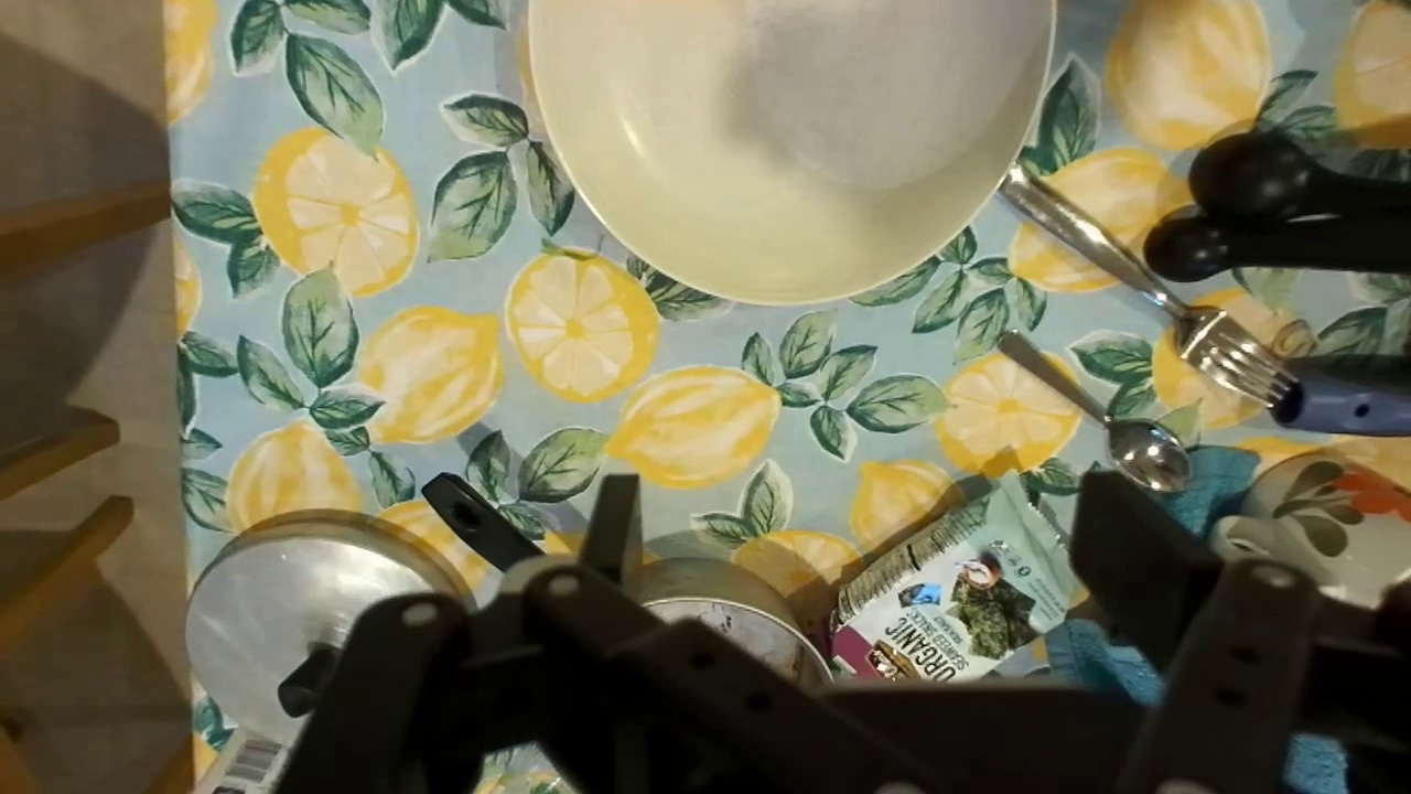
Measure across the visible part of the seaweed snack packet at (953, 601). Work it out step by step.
Real span ≈ 13.7 cm
Opposite edges: (849, 671), (1058, 531)
Span in pixels = sqrt((1058 - 849)^2 + (671 - 531)^2) = 252 px
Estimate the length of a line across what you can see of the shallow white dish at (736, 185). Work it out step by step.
Real span ≈ 19.7 cm
Opposite edges: (558, 152), (1018, 152)
Span in pixels = 1018 - 558 = 460 px
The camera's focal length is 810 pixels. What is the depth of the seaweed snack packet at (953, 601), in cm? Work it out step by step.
Distance = focal length * real span / span in pixels = 810 * 13.7 / 252 = 44.0 cm
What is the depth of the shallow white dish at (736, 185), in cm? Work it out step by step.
Distance = focal length * real span / span in pixels = 810 * 19.7 / 460 = 34.7 cm
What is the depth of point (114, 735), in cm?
146.3
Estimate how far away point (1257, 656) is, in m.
0.09
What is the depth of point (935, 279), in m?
0.40
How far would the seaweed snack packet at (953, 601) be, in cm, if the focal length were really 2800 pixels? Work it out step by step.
Distance = focal length * real span / span in pixels = 2800 * 13.7 / 252 = 152.2 cm
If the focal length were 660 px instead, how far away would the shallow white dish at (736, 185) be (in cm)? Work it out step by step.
Distance = focal length * real span / span in pixels = 660 * 19.7 / 460 = 28.3 cm
